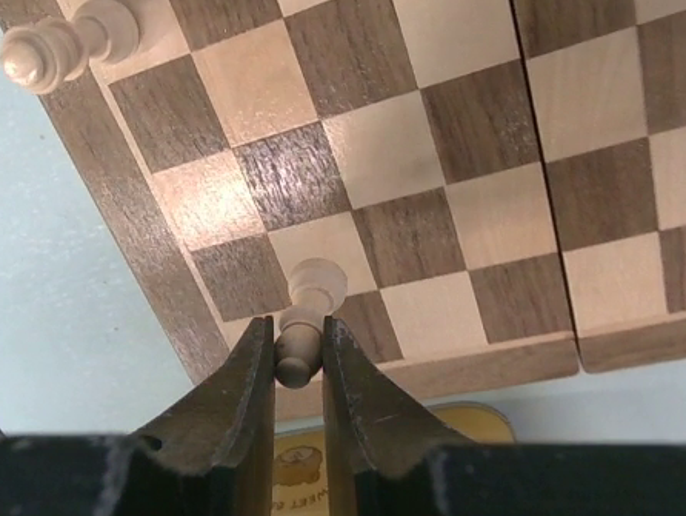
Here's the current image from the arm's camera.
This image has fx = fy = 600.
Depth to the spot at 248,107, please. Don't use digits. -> Eighteen centimetres
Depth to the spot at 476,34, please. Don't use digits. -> Sixteen centimetres
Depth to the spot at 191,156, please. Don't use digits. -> Nineteen centimetres
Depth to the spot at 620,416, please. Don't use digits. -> Twenty-five centimetres
